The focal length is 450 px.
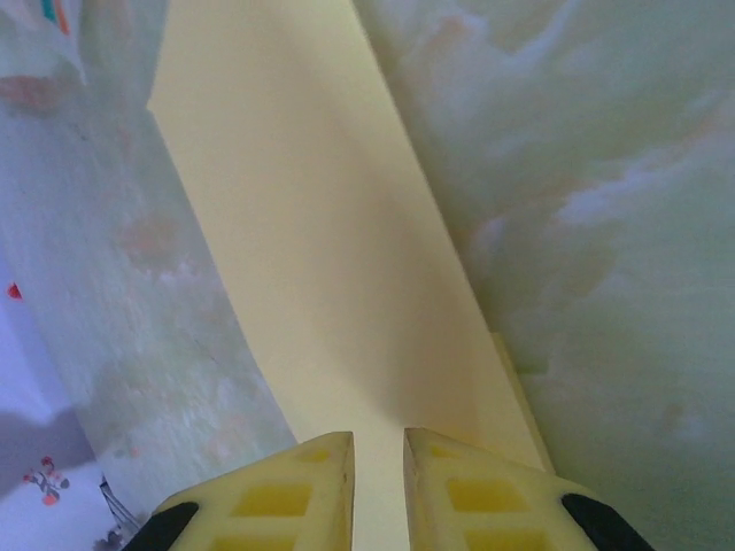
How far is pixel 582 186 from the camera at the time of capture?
6.5 cm

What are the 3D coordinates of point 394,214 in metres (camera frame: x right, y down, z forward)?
(0.005, -0.013, 0.092)

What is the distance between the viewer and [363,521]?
144 millimetres

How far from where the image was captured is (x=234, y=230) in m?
0.138

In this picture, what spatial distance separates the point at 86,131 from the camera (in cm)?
20.1

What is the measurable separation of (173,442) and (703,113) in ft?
1.005

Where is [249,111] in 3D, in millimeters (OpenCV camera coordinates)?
(-31, -42, 113)

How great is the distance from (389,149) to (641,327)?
53mm

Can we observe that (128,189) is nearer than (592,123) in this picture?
No

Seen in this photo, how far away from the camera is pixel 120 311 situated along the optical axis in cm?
26.3

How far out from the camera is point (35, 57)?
21.7 centimetres

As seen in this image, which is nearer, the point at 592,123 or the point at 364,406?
the point at 592,123

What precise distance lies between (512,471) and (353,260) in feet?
0.182

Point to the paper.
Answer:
[310, 253]

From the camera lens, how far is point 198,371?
204mm

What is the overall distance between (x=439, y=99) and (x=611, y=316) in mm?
45

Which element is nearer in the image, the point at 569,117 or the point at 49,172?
the point at 569,117

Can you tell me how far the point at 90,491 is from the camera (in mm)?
672
